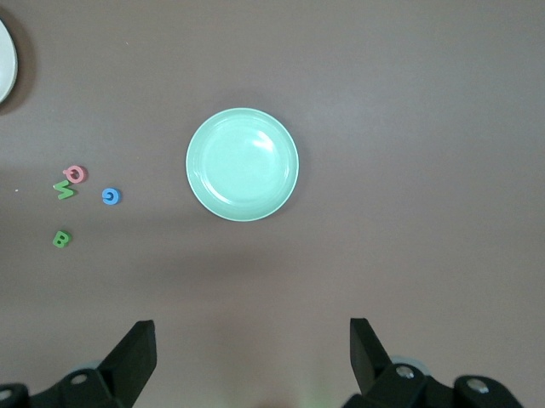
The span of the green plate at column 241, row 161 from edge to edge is 0.196 meters.
